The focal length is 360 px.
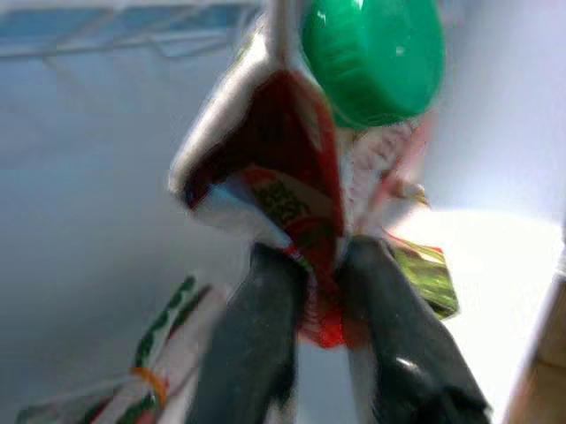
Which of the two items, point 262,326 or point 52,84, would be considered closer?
point 262,326

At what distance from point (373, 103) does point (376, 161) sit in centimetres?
3.6

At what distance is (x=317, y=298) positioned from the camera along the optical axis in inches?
3.39

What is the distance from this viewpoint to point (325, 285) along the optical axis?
8.4 cm

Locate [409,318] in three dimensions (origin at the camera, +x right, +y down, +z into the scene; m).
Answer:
(0.022, 0.019, 0.065)

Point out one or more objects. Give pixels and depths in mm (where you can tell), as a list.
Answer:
- green cap [371, 57]: 63 mm
- pouch [292, 168]

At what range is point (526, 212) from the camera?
0.260 metres

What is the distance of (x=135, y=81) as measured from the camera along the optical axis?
0.196 metres

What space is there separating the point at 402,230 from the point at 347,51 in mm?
77

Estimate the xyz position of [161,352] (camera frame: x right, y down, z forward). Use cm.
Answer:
(-7.6, 8.5, 21.8)

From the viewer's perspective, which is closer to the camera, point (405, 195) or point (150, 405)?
point (405, 195)

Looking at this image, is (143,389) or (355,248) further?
(143,389)

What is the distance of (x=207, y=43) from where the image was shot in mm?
218

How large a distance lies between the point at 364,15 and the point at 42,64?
0.167 metres

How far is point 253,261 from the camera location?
0.079 metres

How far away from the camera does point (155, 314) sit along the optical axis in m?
0.223

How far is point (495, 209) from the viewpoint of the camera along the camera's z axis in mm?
273

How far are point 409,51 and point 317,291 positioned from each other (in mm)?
55
